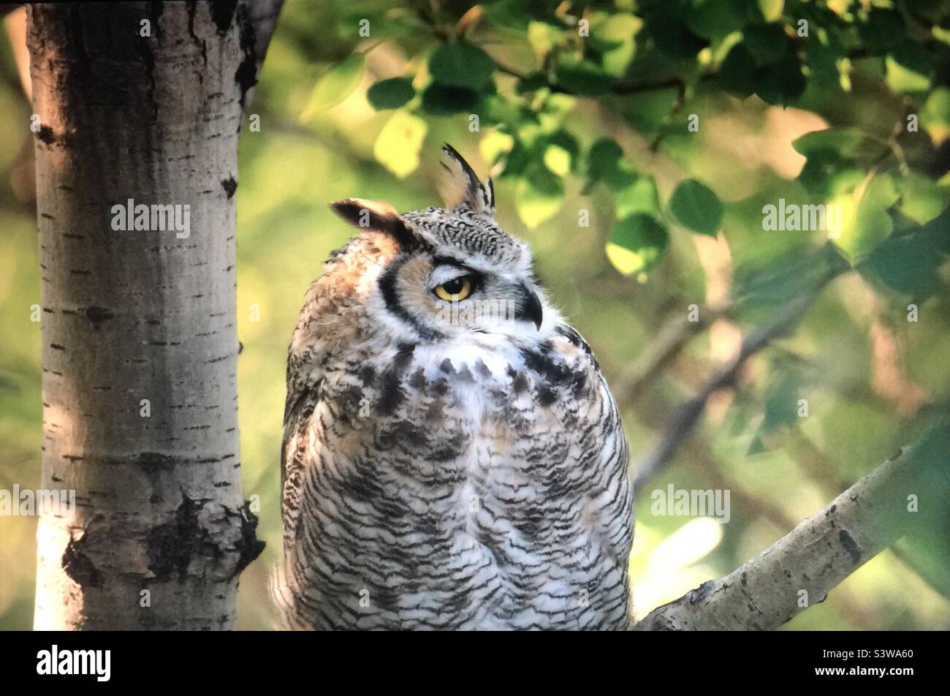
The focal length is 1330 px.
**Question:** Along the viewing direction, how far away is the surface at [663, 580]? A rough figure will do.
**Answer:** Somewhere near 113 cm.

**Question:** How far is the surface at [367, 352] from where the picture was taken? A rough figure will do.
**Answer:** Estimated at 98 cm.

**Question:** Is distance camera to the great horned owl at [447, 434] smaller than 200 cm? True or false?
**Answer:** True.

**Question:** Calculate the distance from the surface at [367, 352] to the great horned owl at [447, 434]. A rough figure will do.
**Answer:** roughly 9 cm

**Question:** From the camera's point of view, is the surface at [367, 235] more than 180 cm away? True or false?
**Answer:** False.

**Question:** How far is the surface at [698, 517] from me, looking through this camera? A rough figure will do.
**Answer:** Maybe 113 cm.

